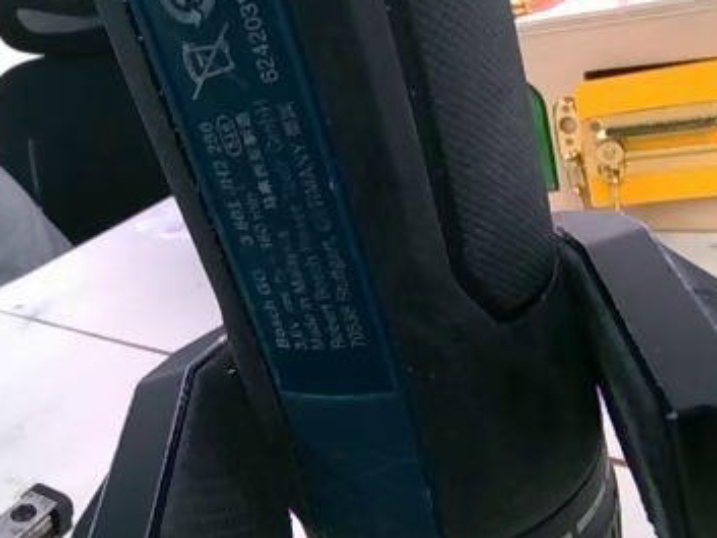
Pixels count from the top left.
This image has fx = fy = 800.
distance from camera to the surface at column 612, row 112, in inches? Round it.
15 inches.

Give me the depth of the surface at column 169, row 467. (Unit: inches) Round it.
3 inches.

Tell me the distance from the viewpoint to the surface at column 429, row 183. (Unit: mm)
66 millimetres.

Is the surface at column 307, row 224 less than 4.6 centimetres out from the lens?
No.

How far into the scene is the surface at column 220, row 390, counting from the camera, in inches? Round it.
3 inches.

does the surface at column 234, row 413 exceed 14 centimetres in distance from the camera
No.

